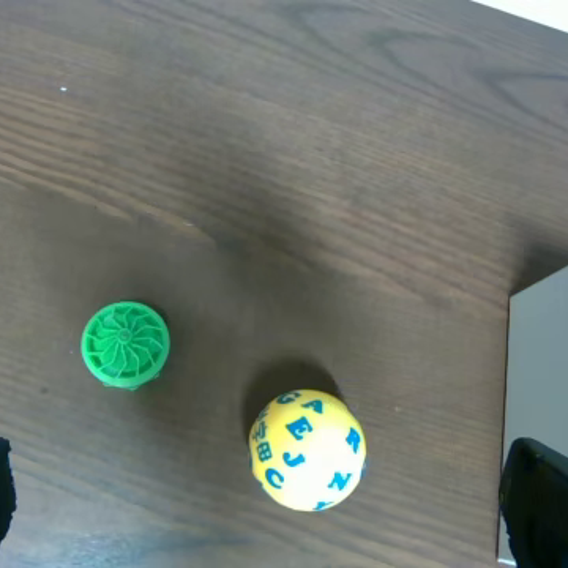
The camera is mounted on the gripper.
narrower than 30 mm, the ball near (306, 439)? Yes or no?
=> no
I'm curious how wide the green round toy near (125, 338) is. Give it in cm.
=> 5.1 cm
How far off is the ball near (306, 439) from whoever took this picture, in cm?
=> 26.5 cm
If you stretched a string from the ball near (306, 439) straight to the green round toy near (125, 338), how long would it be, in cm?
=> 12.1 cm
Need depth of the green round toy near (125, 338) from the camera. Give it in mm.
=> 306 mm
